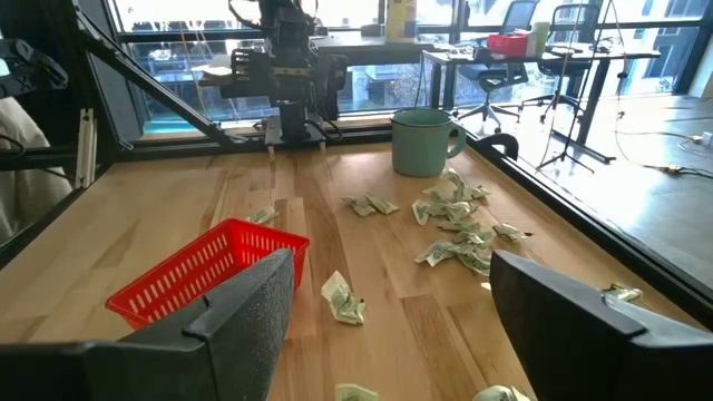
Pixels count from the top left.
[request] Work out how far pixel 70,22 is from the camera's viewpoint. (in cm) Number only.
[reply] 60.3
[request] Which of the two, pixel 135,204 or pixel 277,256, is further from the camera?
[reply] pixel 135,204
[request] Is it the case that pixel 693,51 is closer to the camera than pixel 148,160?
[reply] No.
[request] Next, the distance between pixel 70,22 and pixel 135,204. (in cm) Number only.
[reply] 33.5
